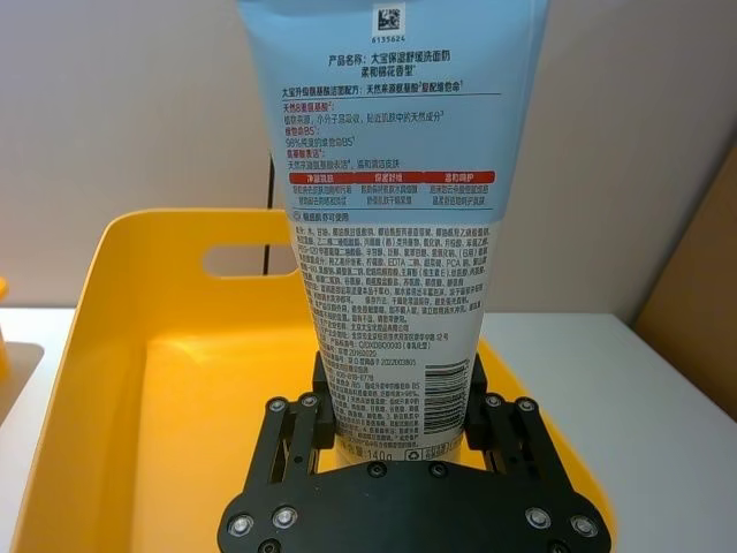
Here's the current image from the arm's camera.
* **yellow tub (x, y):** <151, 347>
* **pixel of the pale blue-white squeeze tube:** <392, 207>
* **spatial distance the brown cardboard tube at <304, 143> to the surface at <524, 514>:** no brown cardboard tube in view
* **the surface at <137, 105> distance from lens:** 33.0 cm
* **the surface at <575, 163> z distance from camera:** 43.0 cm
